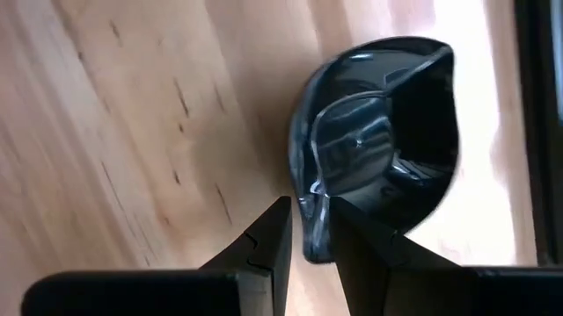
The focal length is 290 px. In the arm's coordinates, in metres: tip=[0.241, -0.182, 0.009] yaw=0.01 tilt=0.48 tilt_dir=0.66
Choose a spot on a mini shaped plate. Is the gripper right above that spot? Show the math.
Mini shaped plate: at (378, 144)
Spot straight below the gripper: (307, 204)
Offset right in the picture ≈ 0.039 m
Offset up in the picture ≈ 0.024 m
Picture right, in the arm's axes = (cos(yaw), sin(yaw)) = (cos(0.01), sin(0.01)) = (1.000, 0.010)
Picture up, in the arm's axes = (-sin(yaw), cos(yaw)) = (-0.010, 1.000)
Move = offset right × picture right + offset up × picture up = 0.039 × (1.000, 0.010) + 0.024 × (-0.010, 1.000) = (0.039, 0.024) m
Goal = tip + move = (0.241, -0.182) + (0.039, 0.024) = (0.280, -0.158) m
Length of the move = √(0.039² + 0.024²) = 0.046 m
Lined up (within 0.02 m)? 0.046 ≥ 0.02, so no
